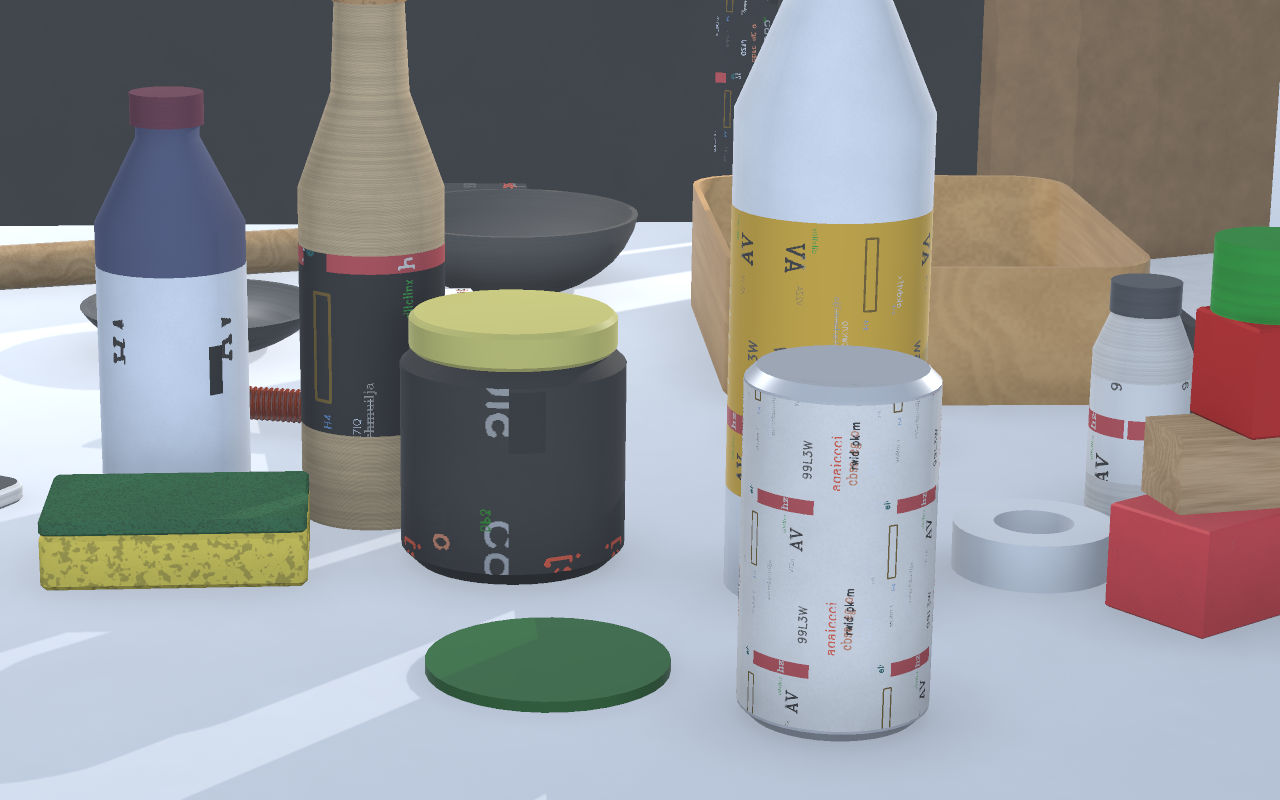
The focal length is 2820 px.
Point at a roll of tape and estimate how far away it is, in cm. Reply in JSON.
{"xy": [1031, 545], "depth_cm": 109.0}
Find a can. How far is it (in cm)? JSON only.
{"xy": [837, 541], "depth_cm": 91.9}
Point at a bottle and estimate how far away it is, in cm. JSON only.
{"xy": [171, 300], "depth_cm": 113.7}
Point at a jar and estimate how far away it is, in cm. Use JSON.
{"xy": [513, 436], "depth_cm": 107.4}
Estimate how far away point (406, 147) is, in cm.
113.4
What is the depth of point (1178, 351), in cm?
117.8
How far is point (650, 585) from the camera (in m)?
1.10
